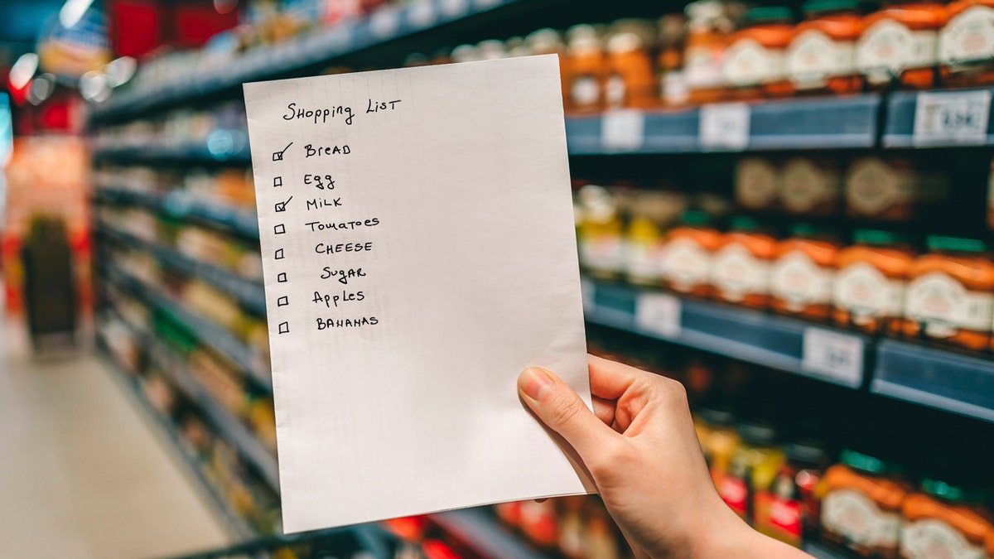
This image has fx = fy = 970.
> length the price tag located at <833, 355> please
0.072 m
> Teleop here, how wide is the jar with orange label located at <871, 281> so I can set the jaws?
0.076 m
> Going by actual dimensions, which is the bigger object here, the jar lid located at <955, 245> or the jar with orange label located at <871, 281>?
the jar with orange label
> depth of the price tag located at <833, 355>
1.056 m
